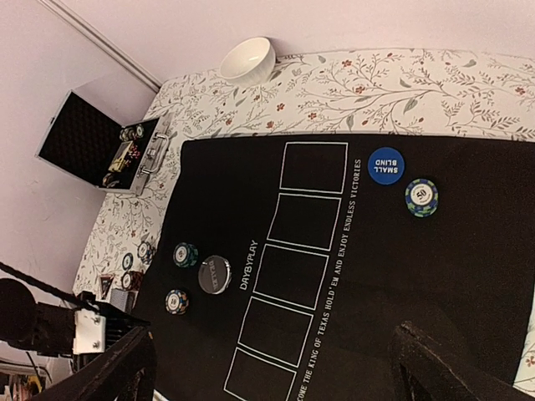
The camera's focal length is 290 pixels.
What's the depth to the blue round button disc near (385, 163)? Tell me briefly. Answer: About 34.1 cm.
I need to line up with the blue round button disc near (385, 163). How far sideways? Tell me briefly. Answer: It comes to 14.9 cm right.
